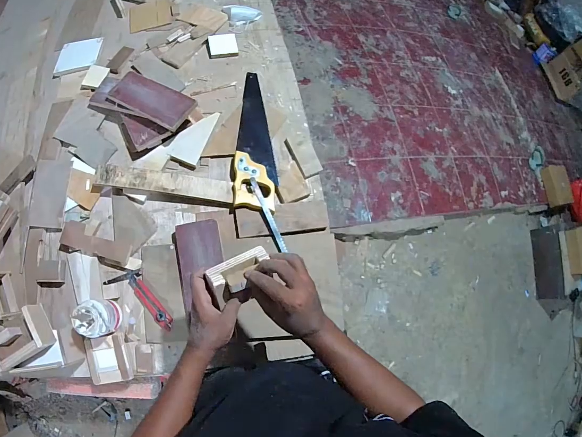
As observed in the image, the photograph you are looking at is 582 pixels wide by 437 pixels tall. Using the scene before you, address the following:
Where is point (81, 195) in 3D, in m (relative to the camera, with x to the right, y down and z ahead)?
(-0.516, -0.074, 0.698)

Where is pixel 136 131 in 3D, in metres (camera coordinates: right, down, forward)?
(-0.368, -0.226, 0.725)

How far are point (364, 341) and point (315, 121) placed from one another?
1072 millimetres

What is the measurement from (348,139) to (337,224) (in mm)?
426

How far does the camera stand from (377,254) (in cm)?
157.3

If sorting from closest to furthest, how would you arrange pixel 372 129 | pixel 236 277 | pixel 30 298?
1. pixel 236 277
2. pixel 30 298
3. pixel 372 129

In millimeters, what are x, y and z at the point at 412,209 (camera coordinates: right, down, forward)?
(599, -58, 1530)

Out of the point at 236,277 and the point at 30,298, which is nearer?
the point at 236,277

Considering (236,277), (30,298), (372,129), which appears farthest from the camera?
(372,129)

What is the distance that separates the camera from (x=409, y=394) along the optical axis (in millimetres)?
432

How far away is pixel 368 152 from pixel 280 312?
125.0cm

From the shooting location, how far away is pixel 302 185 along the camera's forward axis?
0.797 metres

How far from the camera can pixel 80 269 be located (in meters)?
0.645

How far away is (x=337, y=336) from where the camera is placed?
18.67 inches

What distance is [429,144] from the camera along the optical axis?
5.347 feet

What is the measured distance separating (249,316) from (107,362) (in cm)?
35.1

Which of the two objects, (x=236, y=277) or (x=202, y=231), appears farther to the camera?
(x=202, y=231)

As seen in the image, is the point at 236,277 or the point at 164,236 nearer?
the point at 236,277

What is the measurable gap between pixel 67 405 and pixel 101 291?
106.2cm

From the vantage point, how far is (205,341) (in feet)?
1.509

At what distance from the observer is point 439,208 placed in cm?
157.0

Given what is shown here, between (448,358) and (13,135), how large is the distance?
2111 mm

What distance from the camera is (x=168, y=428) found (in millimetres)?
379
